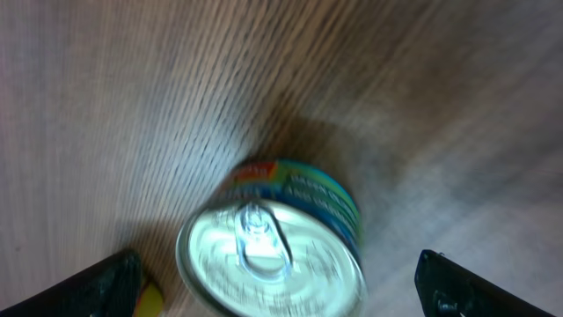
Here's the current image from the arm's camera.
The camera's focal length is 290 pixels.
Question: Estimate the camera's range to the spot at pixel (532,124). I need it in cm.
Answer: 9.3 cm

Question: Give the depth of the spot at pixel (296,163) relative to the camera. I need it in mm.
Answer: 120 mm

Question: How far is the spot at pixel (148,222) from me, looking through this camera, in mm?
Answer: 168 mm

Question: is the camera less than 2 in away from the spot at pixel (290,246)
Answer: No

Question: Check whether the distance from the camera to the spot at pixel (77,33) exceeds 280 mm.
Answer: No

